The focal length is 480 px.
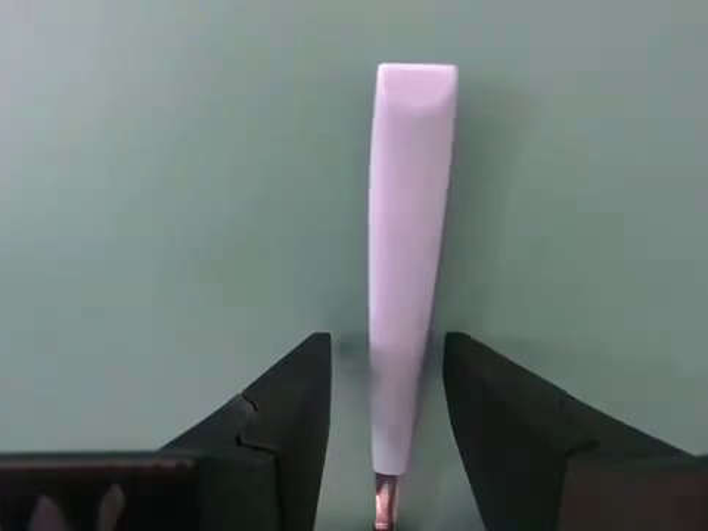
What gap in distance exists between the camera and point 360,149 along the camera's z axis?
3.75 inches

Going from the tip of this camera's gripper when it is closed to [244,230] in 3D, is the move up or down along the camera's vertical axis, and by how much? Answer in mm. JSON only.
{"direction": "up", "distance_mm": 28}

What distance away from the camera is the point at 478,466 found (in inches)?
3.34

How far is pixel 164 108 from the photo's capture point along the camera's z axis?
3.81 inches

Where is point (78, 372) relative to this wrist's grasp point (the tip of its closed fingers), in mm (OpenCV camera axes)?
(-79, 7, 11)

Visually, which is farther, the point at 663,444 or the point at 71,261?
the point at 71,261

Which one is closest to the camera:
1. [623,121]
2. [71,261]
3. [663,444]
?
[663,444]

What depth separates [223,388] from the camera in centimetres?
11.7

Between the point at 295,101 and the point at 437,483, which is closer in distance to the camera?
the point at 295,101

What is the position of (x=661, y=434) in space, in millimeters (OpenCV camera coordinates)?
(69, 38, 108)

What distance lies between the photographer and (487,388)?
0.261ft

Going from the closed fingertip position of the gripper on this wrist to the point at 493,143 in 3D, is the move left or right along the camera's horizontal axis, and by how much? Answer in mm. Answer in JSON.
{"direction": "right", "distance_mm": 19}

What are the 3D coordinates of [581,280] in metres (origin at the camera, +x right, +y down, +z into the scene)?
(0.047, 0.003, 0.099)

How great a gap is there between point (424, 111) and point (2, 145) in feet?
0.304

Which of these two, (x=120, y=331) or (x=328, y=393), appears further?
(x=120, y=331)

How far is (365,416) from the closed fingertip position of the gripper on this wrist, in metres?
0.018

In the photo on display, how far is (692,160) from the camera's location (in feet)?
0.292

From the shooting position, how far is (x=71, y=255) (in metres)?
0.110

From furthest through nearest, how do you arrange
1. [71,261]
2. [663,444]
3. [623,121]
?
[71,261] > [623,121] > [663,444]

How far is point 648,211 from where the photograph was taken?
9.3 cm

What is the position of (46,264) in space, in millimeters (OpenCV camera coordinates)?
(-73, 0, 111)

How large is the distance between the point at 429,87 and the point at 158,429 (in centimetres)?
10.7

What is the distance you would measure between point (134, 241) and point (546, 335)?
0.307 ft

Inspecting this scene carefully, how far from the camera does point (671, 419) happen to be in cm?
10.6

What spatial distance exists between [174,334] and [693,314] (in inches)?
4.49

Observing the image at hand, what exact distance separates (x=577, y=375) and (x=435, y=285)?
1.61 inches
